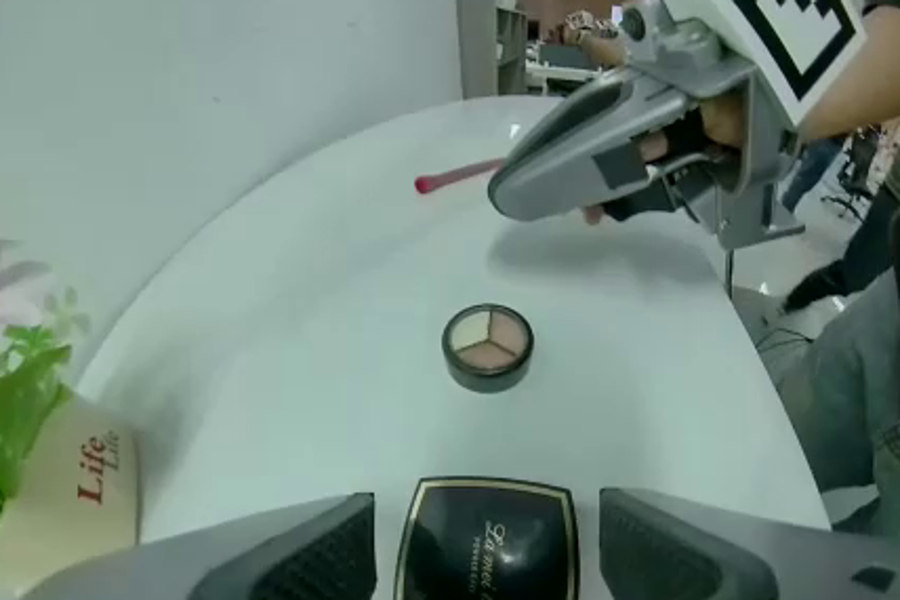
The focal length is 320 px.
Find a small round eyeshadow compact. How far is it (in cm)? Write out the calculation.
Position in the image: (491, 344)
Edges: (442, 348), (533, 348)
Span in the image = 533 − 442 = 91 px
Real span ≈ 4.7 cm
Distance from the camera = focal length × real span ÷ span in the image = 320 × 4.7 ÷ 91 = 16.5 cm
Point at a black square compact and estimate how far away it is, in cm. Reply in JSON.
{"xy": [486, 569], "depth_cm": 9.9}
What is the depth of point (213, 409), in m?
0.158
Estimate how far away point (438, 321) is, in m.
0.197
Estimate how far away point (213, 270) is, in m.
0.241
